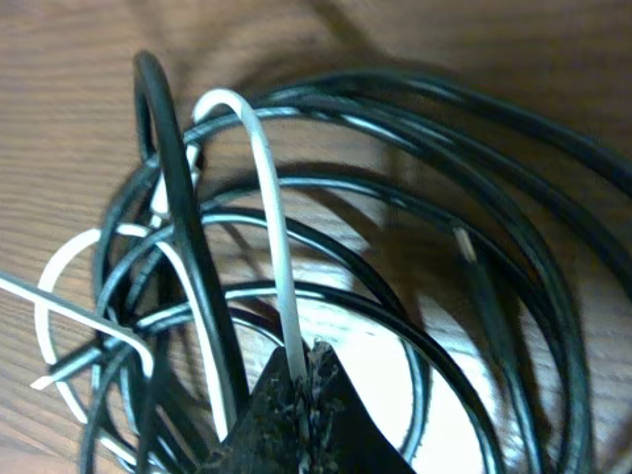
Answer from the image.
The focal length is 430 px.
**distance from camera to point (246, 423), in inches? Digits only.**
2.5

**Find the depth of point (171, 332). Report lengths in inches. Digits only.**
5.7

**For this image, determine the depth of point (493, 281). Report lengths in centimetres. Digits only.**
10.5

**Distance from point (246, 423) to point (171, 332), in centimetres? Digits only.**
8.9

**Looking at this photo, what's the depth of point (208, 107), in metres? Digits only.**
0.116

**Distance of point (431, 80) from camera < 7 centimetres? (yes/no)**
No

